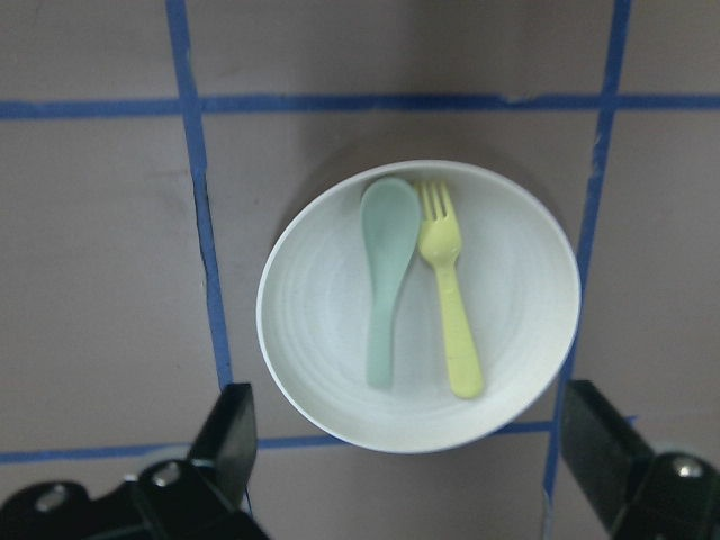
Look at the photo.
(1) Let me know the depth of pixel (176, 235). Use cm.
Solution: 32.0
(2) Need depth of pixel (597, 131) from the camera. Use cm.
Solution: 31.7
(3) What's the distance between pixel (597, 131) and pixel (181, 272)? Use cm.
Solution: 26.9
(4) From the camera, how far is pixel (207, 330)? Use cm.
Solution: 34.6
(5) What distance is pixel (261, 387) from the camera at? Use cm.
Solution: 36.7
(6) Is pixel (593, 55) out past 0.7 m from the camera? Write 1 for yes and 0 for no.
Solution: 0
